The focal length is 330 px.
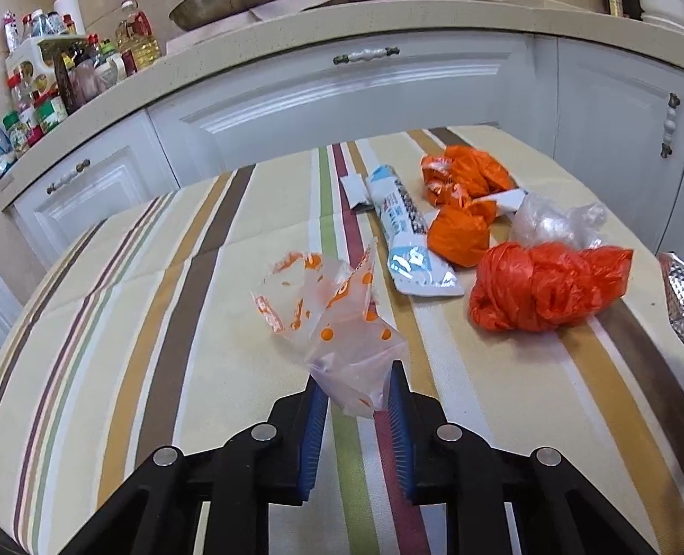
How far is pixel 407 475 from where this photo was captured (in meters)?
0.07

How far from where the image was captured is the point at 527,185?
26.9 cm

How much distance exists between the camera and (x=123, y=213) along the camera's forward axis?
0.48m

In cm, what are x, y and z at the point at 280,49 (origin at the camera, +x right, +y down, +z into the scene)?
(-10.5, -37.4, 43.6)

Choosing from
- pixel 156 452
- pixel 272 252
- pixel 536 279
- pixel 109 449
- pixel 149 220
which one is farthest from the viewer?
pixel 149 220

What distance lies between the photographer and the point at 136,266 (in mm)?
318

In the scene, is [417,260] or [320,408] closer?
[320,408]

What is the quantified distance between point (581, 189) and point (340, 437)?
30.7 cm

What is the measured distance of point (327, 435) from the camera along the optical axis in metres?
0.14

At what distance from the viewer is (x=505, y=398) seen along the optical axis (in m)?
0.13

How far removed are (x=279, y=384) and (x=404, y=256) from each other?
0.345ft

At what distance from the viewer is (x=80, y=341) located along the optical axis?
240mm

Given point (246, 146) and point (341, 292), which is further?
point (246, 146)

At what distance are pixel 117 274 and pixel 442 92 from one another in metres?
0.63

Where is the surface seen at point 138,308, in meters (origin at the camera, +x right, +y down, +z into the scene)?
(-0.185, 0.026, 0.255)

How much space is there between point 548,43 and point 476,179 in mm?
609

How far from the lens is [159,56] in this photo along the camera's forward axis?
613 mm

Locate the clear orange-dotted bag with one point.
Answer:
(342, 344)
